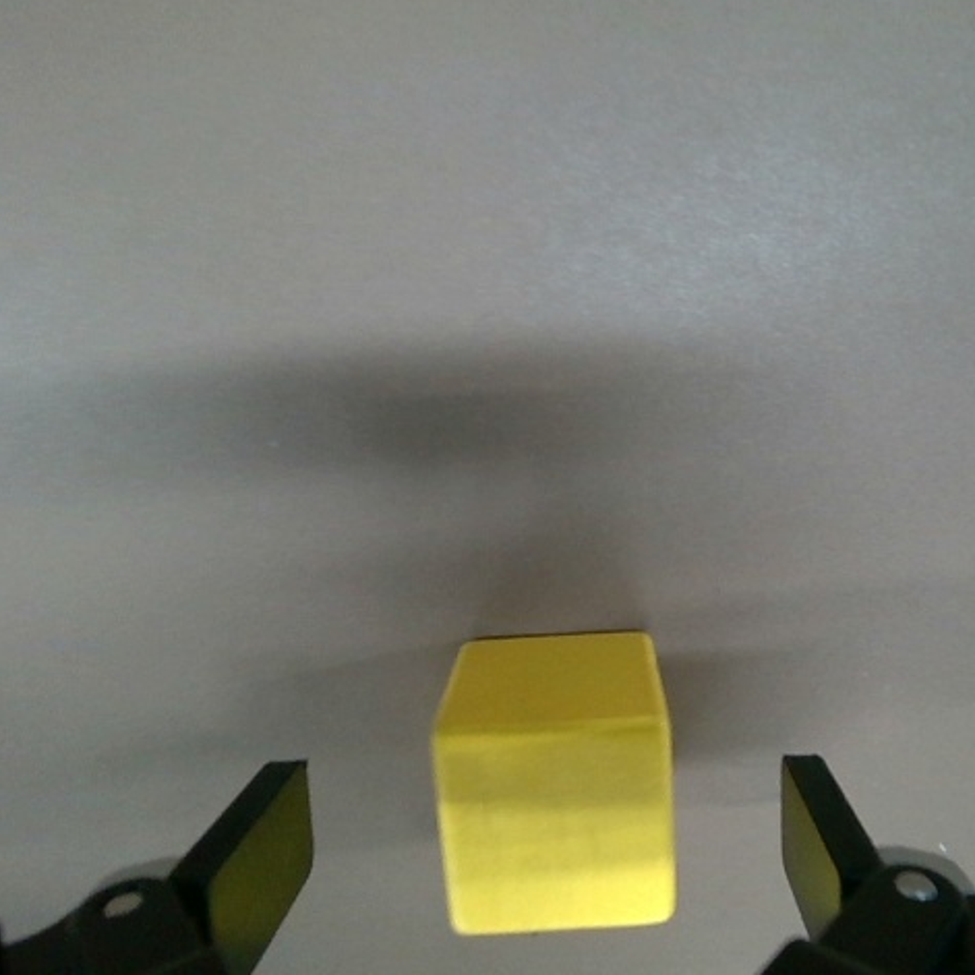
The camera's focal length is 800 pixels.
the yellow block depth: 6.7 in.
